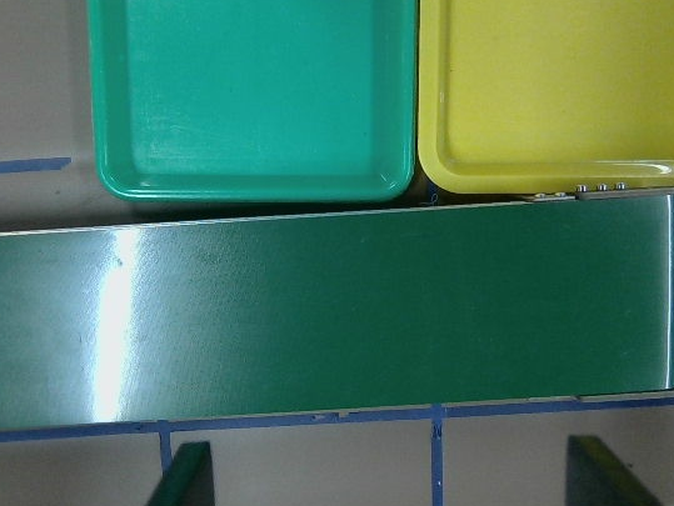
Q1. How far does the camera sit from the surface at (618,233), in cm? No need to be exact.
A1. 42 cm.

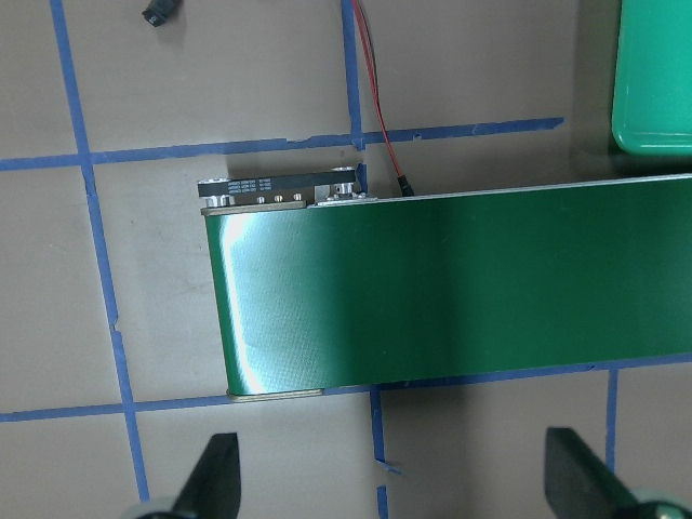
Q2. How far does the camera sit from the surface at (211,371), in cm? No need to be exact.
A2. 48 cm.

